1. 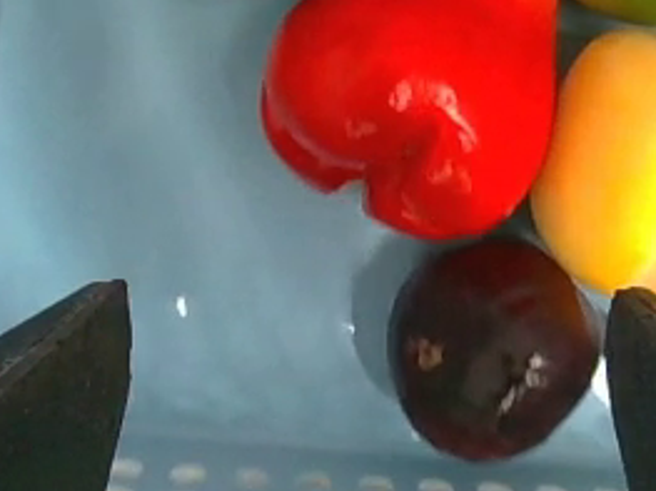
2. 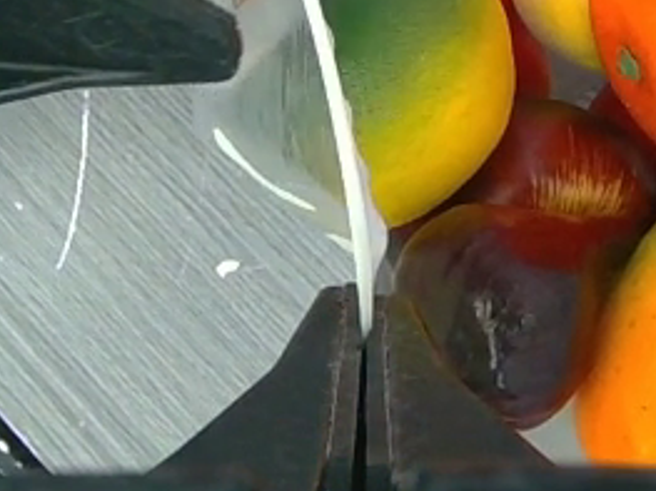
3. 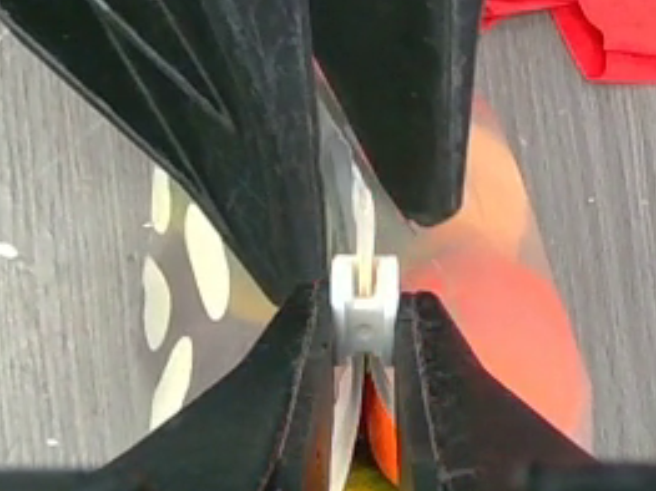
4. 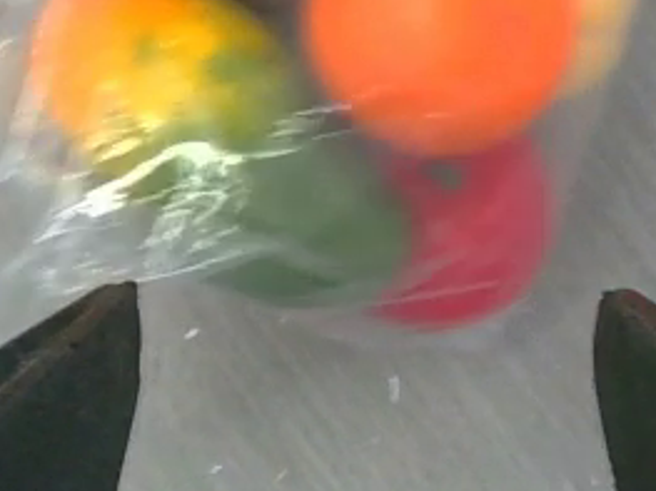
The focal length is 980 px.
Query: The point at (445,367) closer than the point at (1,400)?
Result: no
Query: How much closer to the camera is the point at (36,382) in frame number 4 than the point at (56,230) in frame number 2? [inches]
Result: 11.9 inches
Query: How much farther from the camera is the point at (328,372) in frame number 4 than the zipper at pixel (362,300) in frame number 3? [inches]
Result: 9.0 inches
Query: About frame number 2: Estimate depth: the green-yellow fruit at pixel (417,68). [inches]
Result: about 8.4 inches
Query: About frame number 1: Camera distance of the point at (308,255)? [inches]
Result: about 9.7 inches
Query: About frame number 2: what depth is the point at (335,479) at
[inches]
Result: about 3.2 inches
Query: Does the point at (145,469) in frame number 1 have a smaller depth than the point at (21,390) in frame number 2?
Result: yes
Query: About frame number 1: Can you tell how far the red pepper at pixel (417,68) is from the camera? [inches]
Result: about 7.3 inches
